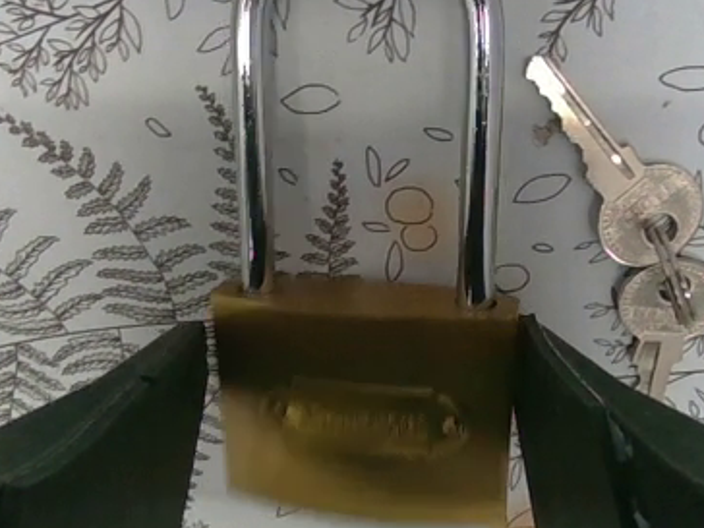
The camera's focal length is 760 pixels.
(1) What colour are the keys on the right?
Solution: The keys are silver.
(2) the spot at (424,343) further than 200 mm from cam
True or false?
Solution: false
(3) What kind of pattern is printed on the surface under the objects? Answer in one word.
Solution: Botanical
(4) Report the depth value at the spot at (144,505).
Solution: about 111 mm
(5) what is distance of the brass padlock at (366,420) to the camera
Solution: about 143 mm
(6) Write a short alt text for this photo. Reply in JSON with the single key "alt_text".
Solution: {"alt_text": "A padlock with a long shackle between two dark gripper fingers, with a pair of keys beside it on a leaf-patterned surface"}
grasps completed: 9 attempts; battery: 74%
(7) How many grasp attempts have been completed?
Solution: 9 grasp attempts have been completed.
